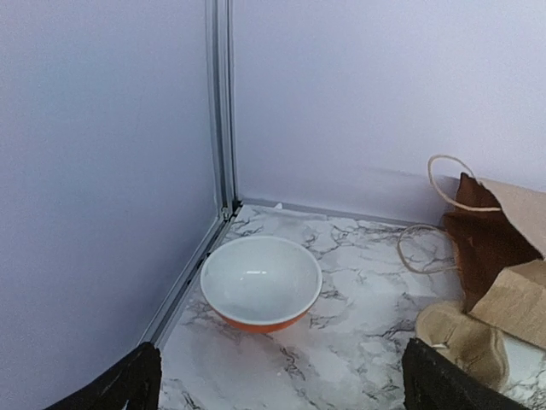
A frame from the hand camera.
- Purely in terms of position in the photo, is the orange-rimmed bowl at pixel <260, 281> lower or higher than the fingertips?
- Higher
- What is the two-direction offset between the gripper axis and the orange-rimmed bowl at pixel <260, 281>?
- Left 0.8 inches and down 4.5 inches
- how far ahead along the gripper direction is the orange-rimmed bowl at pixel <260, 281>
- Roughly 7.5 inches
